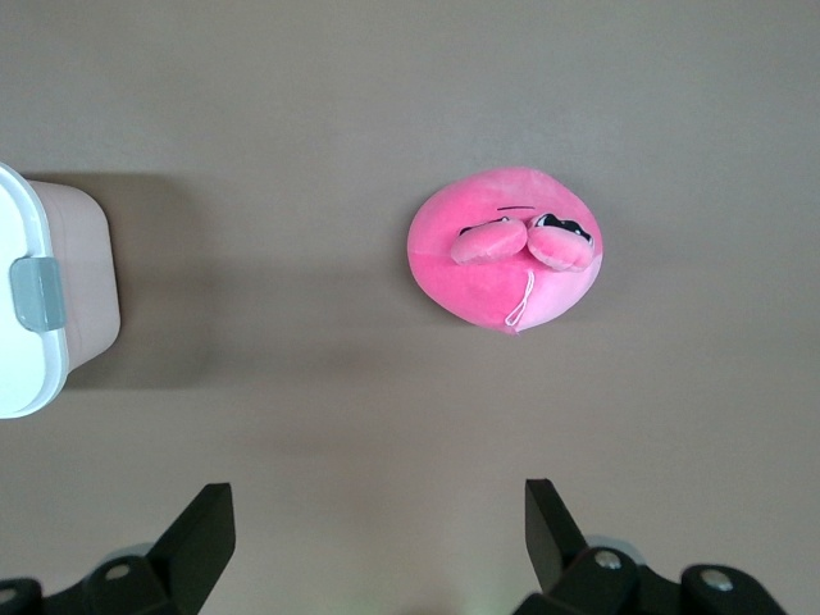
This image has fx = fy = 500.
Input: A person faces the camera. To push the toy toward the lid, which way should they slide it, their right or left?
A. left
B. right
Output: B
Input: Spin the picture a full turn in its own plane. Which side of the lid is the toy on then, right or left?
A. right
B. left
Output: A
